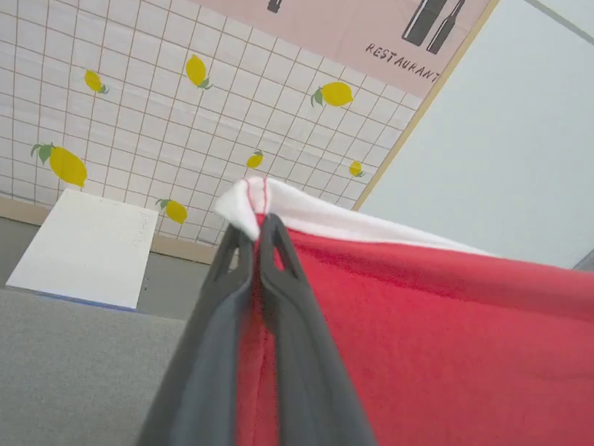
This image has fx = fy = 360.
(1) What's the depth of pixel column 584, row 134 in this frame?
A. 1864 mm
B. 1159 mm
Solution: B
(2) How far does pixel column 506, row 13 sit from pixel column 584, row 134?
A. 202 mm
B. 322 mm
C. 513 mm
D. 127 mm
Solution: C
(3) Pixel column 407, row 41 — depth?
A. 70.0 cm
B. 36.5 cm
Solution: A
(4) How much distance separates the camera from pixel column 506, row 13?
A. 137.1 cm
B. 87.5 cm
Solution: B
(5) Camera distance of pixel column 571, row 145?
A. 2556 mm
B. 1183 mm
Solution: B
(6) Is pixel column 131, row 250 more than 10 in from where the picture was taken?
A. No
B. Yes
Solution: B
